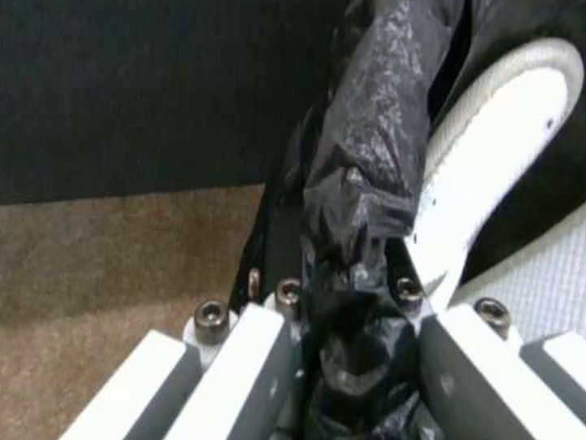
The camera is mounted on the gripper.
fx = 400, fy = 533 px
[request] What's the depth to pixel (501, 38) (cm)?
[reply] Around 15.6 cm.
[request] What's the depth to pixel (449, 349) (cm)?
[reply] Around 8.4 cm.
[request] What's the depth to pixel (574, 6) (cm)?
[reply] Around 15.9 cm.
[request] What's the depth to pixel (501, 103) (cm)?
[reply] Around 16.1 cm.
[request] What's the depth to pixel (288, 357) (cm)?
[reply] Around 9.4 cm.
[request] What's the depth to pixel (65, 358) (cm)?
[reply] Around 41.6 cm.
